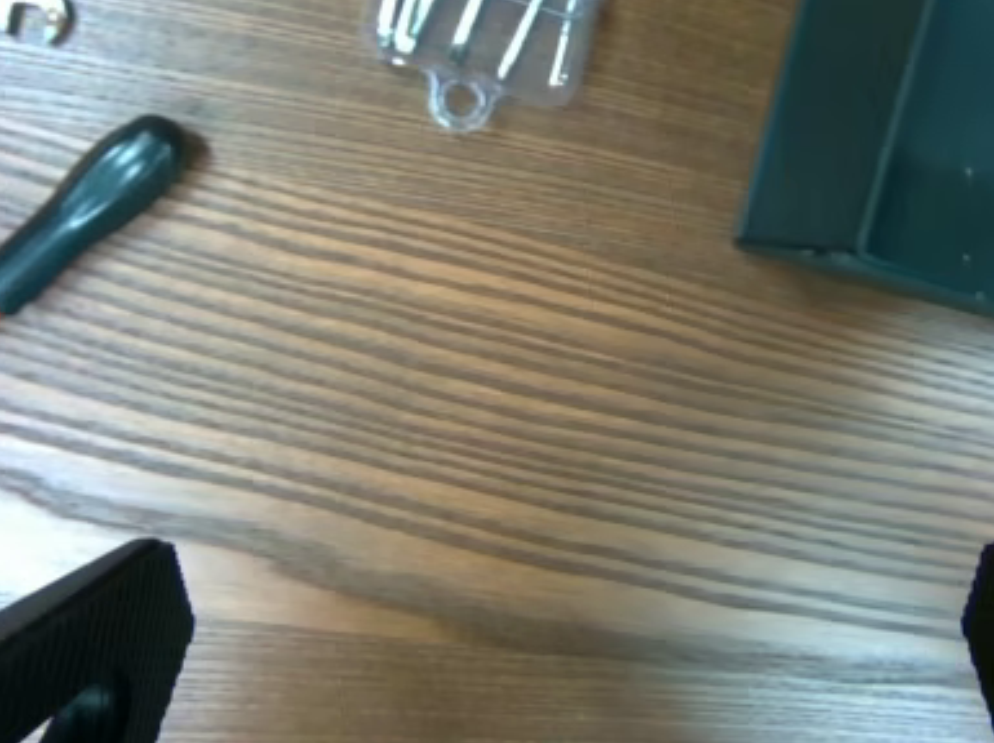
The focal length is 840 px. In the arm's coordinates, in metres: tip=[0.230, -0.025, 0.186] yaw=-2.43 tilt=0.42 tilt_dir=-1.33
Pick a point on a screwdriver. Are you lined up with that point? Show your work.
Screwdriver: pixel (132, 163)
Spot straight below the gripper: (467, 329)
Gap right in the picture ≈ -0.100 m
Gap up in the picture ≈ 0.054 m
Picture right, in the arm's axes = (cos(yaw), sin(yaw)) = (cos(-2.43), sin(-2.43)) = (-0.757, -0.653)
Picture up, in the arm's axes = (-sin(yaw), cos(yaw)) = (0.653, -0.757)
Move = gap right × picture right + gap up × picture up = -0.100 × (-0.757, -0.653) + 0.054 × (0.653, -0.757) = (0.111, 0.024) m
Target = tip + move = (0.230, -0.025) + (0.111, 0.024) = (0.341, -0.001) m
Distance to move = √(0.111² + 0.024²) = 0.114 m
Lined up (within 0.02 m)? 0.114 ≥ 0.02, so no
